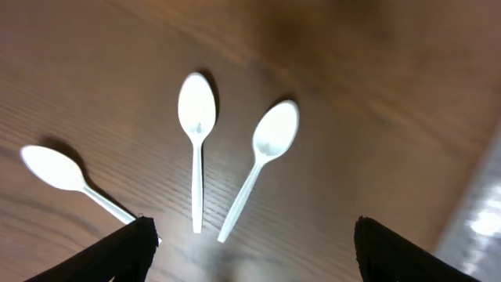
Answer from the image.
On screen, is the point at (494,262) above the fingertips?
no
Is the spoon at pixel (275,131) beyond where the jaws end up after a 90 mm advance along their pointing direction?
yes
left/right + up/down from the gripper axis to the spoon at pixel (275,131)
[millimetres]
right: 24 and down: 31
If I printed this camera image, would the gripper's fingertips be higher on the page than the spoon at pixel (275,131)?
no
